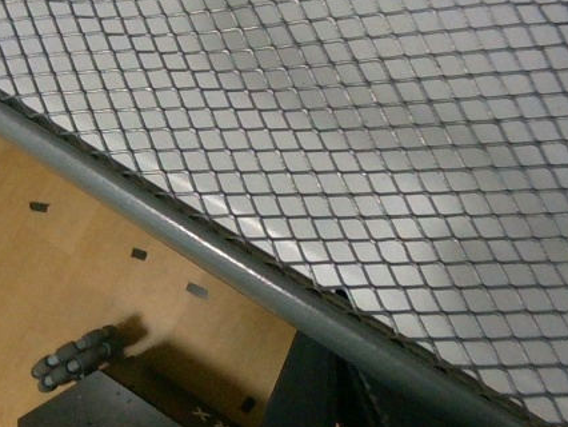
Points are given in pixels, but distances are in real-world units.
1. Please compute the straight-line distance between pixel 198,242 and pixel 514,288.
0.049 metres or so.
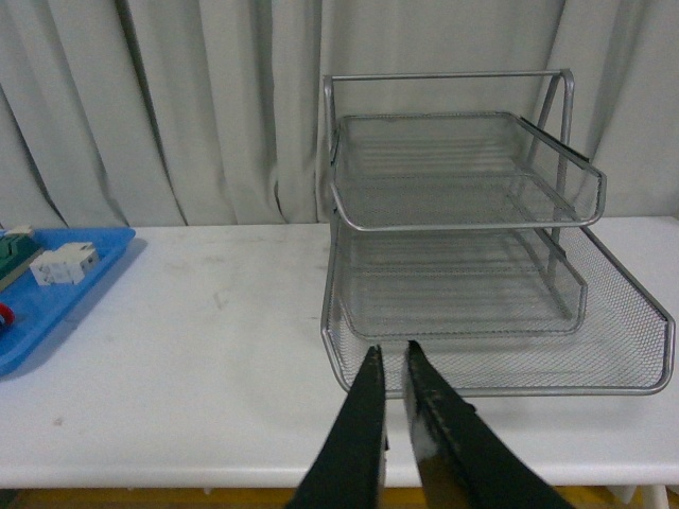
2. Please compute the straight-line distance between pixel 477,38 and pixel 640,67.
0.234 metres or so.
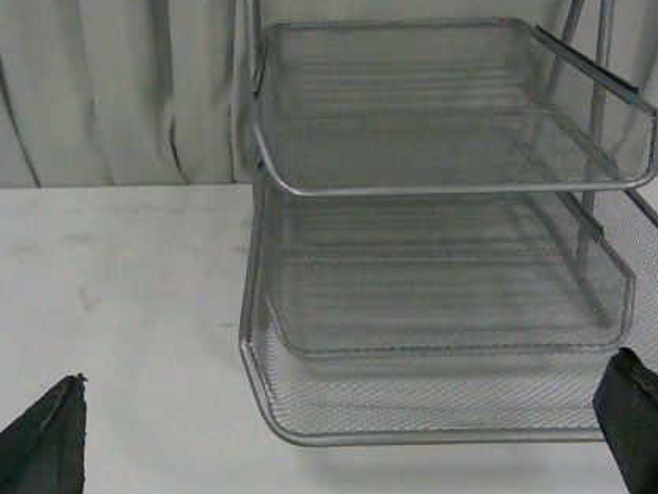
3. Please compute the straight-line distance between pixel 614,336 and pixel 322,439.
0.277 metres or so.
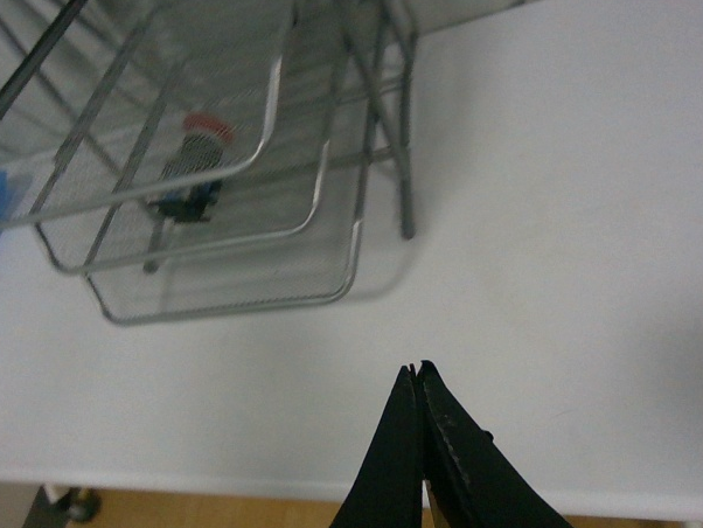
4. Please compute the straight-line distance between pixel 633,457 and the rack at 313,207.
0.232 metres or so.
